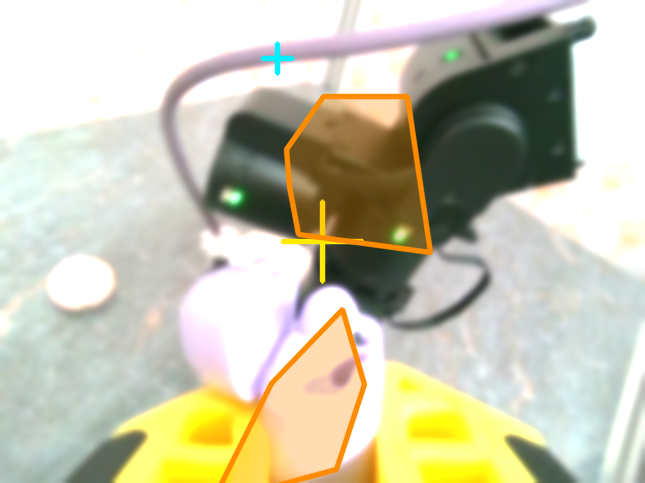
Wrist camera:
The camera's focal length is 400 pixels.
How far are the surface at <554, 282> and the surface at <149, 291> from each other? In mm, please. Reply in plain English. 495 mm
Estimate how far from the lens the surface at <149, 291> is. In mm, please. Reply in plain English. I'd estimate 370 mm.
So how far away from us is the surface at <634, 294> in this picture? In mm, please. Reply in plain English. Approximately 543 mm.
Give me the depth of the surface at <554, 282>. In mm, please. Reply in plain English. The surface at <554, 282> sits about 521 mm away.
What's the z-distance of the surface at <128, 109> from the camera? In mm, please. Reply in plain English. About 591 mm.
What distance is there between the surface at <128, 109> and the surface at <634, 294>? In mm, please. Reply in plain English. It comes to 774 mm.
